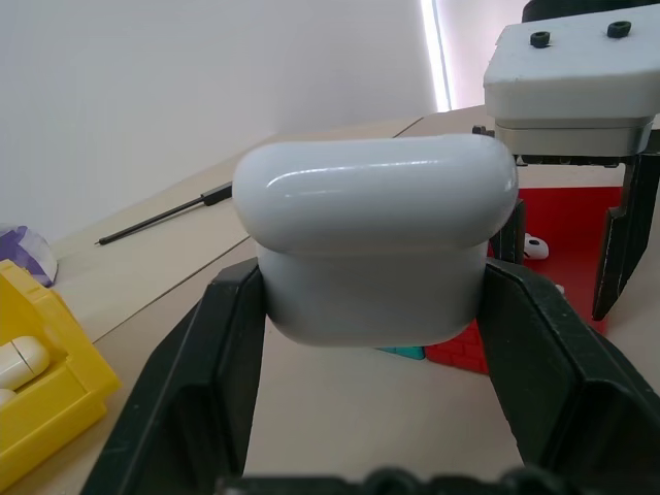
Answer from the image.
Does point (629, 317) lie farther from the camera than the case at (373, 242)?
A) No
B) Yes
B) Yes
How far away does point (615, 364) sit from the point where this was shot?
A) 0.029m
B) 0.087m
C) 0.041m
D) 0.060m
D) 0.060m
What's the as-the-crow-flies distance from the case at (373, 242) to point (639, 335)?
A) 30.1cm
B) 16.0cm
B) 16.0cm
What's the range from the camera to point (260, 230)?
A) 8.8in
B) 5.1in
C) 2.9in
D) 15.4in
C) 2.9in
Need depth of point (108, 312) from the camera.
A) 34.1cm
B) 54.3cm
A) 34.1cm
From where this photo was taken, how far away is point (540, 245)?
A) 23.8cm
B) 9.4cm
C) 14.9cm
A) 23.8cm
